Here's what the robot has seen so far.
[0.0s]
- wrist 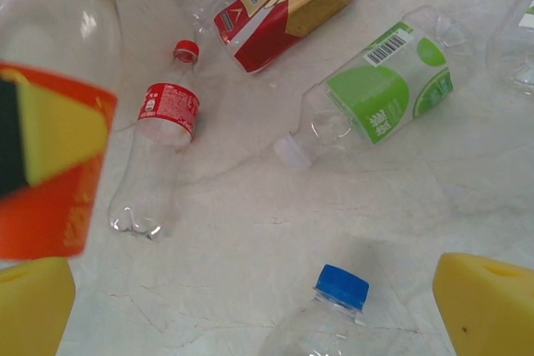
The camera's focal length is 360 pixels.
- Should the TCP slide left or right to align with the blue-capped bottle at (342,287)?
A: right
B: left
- A
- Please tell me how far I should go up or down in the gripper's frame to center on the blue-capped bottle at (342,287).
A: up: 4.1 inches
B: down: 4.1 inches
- B
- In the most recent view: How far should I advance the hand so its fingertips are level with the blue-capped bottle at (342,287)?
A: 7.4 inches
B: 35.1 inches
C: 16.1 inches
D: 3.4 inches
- D
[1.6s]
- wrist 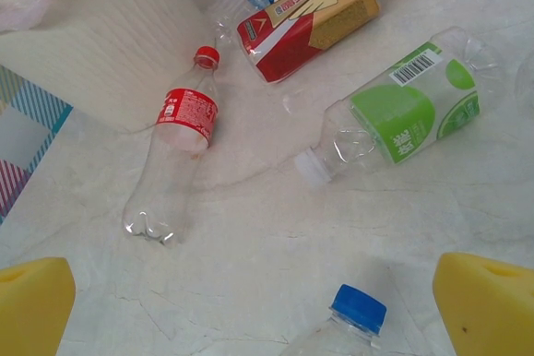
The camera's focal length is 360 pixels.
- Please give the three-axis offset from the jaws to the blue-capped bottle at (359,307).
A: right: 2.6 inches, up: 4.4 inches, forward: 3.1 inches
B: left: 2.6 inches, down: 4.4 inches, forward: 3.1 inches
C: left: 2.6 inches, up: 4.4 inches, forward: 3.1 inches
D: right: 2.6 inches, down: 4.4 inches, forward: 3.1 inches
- D
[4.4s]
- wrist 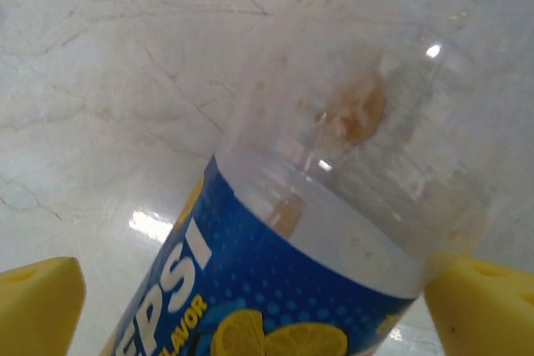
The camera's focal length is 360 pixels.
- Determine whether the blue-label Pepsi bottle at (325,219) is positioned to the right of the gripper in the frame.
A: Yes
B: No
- A
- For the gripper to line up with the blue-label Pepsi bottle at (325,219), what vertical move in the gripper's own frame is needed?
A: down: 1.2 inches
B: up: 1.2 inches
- B
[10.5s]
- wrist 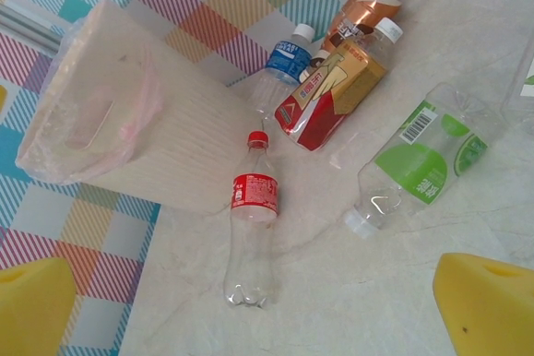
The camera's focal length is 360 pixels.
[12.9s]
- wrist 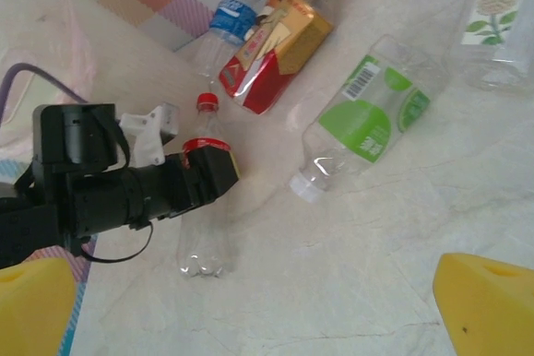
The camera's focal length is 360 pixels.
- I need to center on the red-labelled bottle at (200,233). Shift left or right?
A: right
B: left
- B
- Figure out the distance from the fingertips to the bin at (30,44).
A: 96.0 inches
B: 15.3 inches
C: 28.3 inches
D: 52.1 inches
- B
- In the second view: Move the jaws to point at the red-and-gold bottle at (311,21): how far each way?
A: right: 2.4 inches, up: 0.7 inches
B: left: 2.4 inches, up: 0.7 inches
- A
